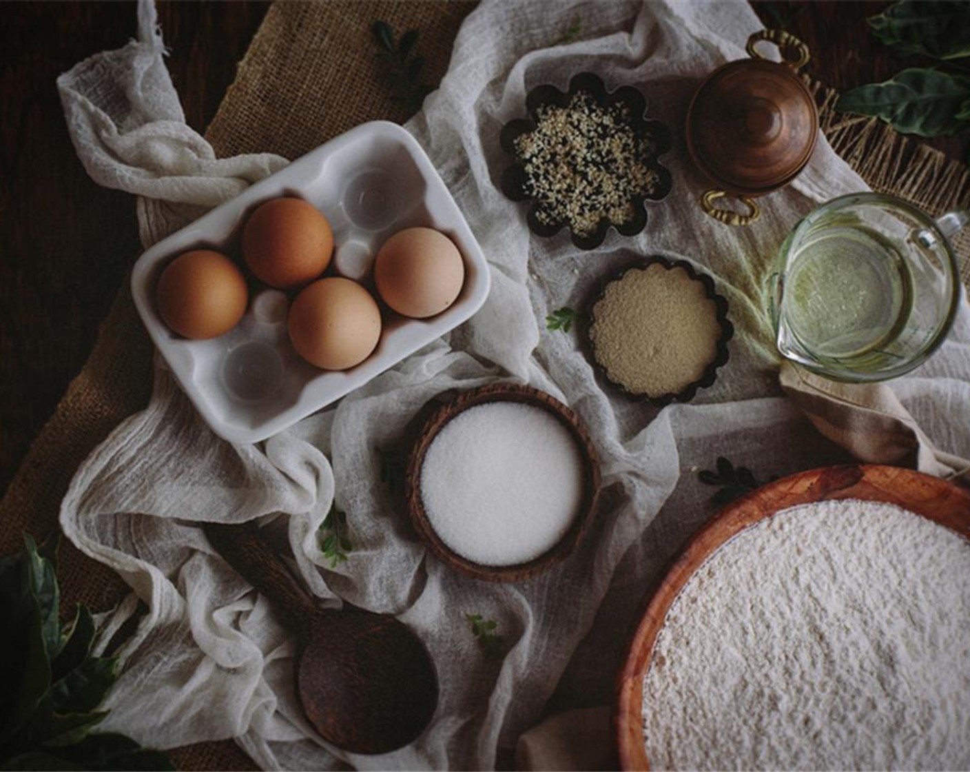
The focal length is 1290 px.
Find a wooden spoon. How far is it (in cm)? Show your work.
Location: (340, 655)
Endpoints: (220, 524), (416, 736)
Apparent size = √((416 − 220)² + (736 − 524)²) = 289 px
Physical size ≈ 14.3 cm
Depth = focal length × physical size / apparent size = 1290 × 14.3 / 289 = 63.8 cm
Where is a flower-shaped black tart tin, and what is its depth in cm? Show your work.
Location: (585, 159)
Endpoints: (511, 120), (661, 198)
Apparent size = √((661 − 511)² + (198 − 120)²) = 169 px
Physical size ≈ 8.4 cm
Depth = focal length × physical size / apparent size = 1290 × 8.4 / 169 = 64.1 cm
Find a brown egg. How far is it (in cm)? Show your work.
Location: (334, 323)
Endpoints: (290, 306), (377, 340)
Apparent size = √((377 − 290)² + (340 − 306)²) = 93 px
Physical size ≈ 4.3 cm
Depth = focal length × physical size / apparent size = 1290 × 4.3 / 93 = 59.6 cm
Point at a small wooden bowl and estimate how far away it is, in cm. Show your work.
Location: (484, 398)
Endpoints: (499, 384), (506, 581)
Apparent size = √((506 − 499)² + (581 − 384)²) = 197 px
Physical size ≈ 9.6 cm
Depth = focal length × physical size / apparent size = 1290 × 9.6 / 197 = 62.9 cm
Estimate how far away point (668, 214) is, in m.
0.65
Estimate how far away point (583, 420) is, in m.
0.65
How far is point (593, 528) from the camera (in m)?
0.65
